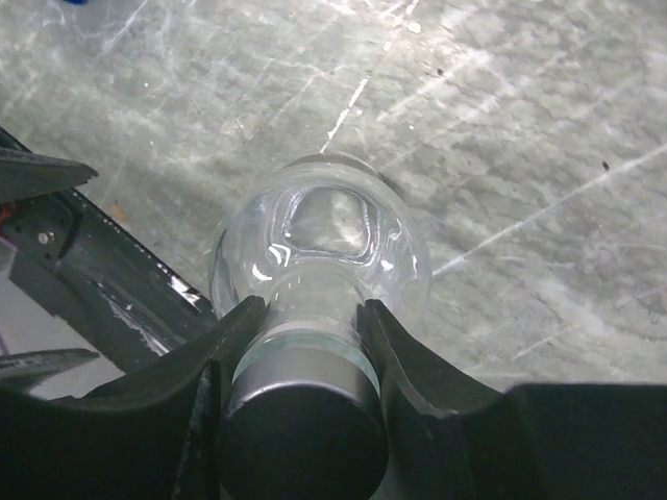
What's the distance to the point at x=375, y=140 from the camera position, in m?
0.304 meters
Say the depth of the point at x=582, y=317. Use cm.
28.7 centimeters
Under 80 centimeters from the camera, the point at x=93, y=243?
yes
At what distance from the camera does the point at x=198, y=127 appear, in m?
0.345 meters
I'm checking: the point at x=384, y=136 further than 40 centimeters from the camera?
no
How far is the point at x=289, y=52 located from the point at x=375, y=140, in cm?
8.6 centimeters
